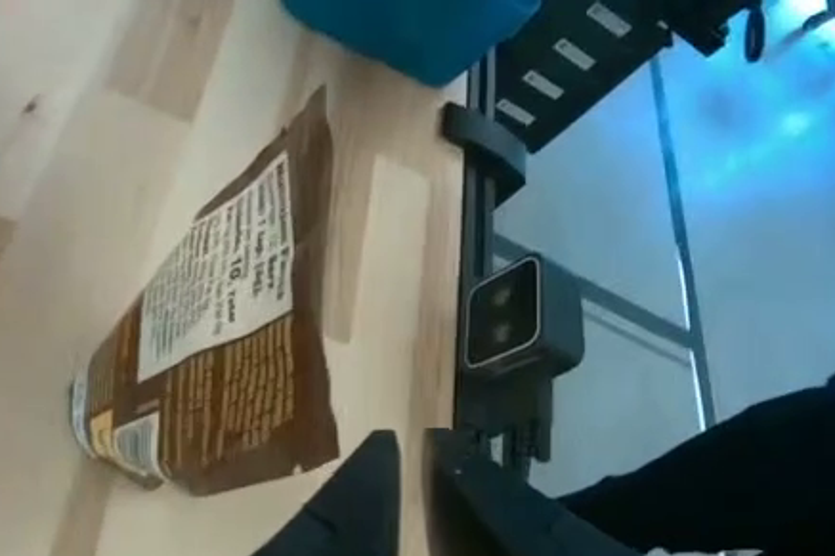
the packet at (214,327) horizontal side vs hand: left
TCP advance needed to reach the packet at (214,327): 1.6 in
